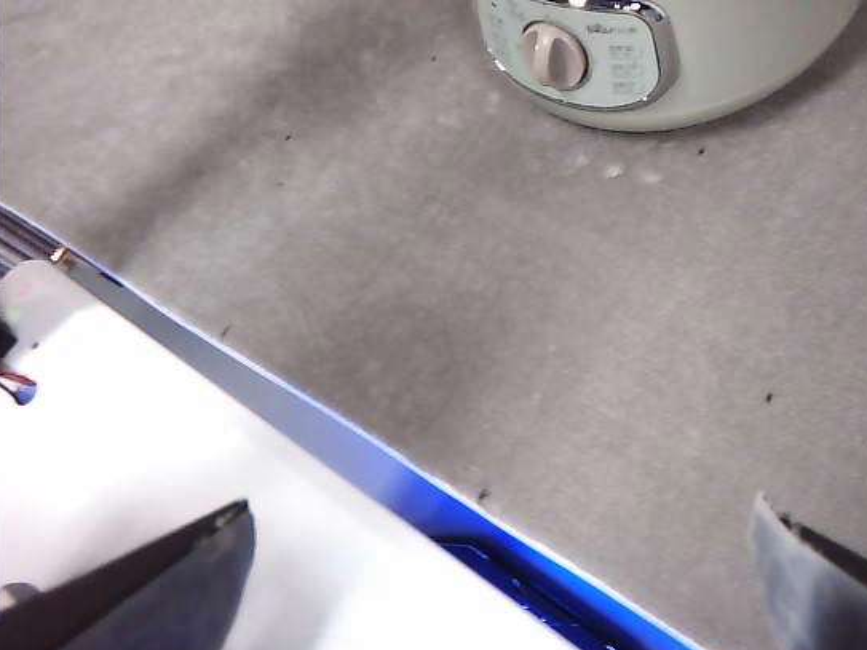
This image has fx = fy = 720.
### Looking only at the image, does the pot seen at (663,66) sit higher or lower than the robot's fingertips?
Higher.

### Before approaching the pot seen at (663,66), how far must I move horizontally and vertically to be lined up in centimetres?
7.7 cm to the right / 8.9 cm up.

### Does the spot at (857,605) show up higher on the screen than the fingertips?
No.

